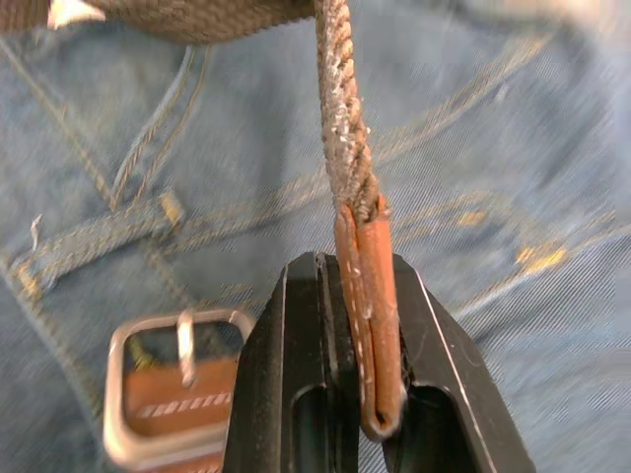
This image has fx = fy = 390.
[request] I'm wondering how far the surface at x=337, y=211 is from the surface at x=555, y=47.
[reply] about 21.1 cm
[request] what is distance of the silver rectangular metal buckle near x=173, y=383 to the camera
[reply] about 10.7 cm
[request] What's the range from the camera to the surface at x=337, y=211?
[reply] about 6.5 cm
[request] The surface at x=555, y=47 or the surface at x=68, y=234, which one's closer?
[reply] the surface at x=68, y=234
